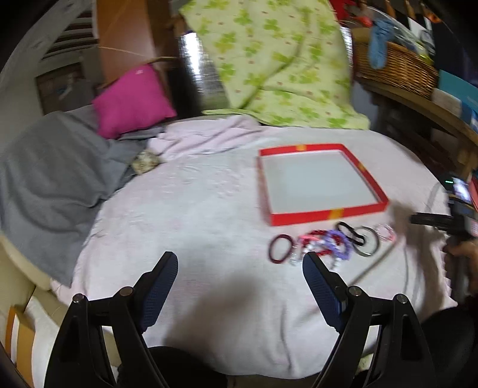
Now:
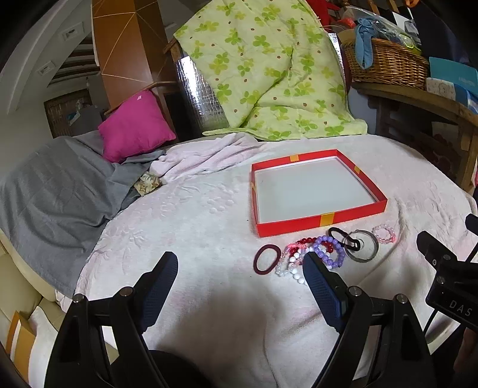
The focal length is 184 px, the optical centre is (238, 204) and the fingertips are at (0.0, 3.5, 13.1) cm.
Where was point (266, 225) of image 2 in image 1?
[279, 215]
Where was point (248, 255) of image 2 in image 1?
[261, 243]
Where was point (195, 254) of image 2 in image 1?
[206, 241]
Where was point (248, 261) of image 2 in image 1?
[262, 250]
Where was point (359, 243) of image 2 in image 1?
[364, 239]
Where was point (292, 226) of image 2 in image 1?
[303, 217]
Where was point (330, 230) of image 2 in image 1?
[338, 224]
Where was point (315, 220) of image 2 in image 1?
[324, 213]
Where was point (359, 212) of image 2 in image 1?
[363, 209]
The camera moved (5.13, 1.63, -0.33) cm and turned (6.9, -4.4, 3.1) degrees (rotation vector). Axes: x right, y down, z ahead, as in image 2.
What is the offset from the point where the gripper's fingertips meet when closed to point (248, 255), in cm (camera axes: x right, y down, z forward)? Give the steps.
In image 1: (261, 243)
Lens distortion: small
Corrected for the turn = (261, 243) rotated by (-6.9, 4.4, -3.1) degrees = (279, 266)
Shift in x = 279 - 248 = 31 px
Pixels from centre = 279 - 238 = 41 px
Depth = (focal length · move right - pixels from centre · move ahead) / shift = (184 · 5.13 - 41 · (-0.33)) / 31 = (943.92 - (-13.53)) / 31 = 957.45 / 31 = 30.9 cm
Right of the camera ≈ 1.7 cm
Down from the camera ≈ 8.8 cm
From the fingertips = (right, down, depth) - fingertips = (1.7, 8.8, 30.9) - (0.0, 3.5, 13.1) = (1.7, 5.3, 17.8) cm
Between the fingers? no
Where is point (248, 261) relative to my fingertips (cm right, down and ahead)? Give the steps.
In image 1: (262, 250)
Lens distortion: small
Corrected for the turn = (262, 250) rotated by (-6.9, 4.4, -3.1) degrees = (281, 273)
Shift in x = 281 - 248 = 33 px
Pixels from centre = 281 - 238 = 43 px
Depth = (focal length · move right - pixels from centre · move ahead) / shift = (184 · 5.13 - 43 · (-0.33)) / 33 = (943.92 - (-14.19)) / 33 = 958.11 / 33 = 29.0 cm
Right of the camera ≈ 1.6 cm
Down from the camera ≈ 9.3 cm
From the fingertips = (right, down, depth) - fingertips = (1.6, 9.3, 29.0) - (0.0, 3.5, 13.1) = (1.6, 5.8, 15.9) cm
Between the fingers? no
